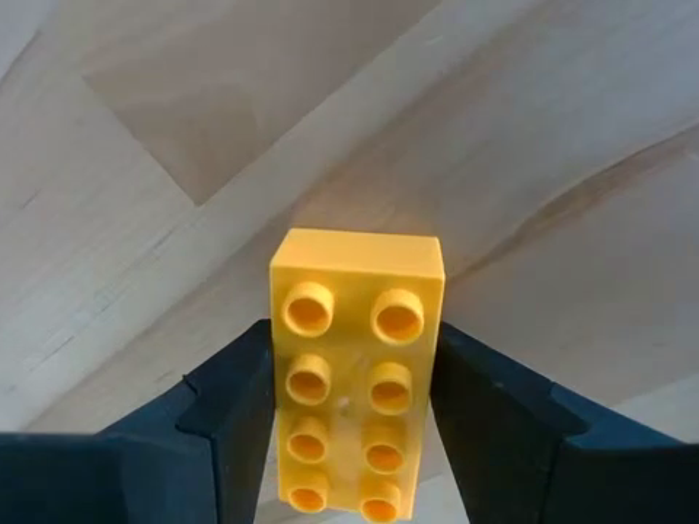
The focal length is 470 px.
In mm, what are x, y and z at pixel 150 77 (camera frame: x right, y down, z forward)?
(-37, -34, 84)

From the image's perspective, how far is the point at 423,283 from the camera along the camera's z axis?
0.262 feet

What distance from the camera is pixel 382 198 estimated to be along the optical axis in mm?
90

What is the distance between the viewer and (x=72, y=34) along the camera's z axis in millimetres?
82

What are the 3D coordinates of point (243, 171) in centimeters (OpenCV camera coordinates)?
(-2.1, -1.8, 9.0)

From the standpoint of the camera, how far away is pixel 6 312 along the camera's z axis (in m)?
0.11

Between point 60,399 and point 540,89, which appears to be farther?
point 60,399

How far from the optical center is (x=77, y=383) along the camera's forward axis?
0.12 m

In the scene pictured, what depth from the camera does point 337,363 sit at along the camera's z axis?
89mm

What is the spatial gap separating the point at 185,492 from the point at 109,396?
0.08 meters

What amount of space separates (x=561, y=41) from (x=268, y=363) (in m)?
0.07

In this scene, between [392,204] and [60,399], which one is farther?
[60,399]

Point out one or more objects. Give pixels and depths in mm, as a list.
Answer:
- yellow brick (357, 382): 91 mm

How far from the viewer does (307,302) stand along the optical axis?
8.4 cm

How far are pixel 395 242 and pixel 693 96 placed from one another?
0.170 ft

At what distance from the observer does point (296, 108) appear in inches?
3.31

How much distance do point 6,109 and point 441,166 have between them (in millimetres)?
87
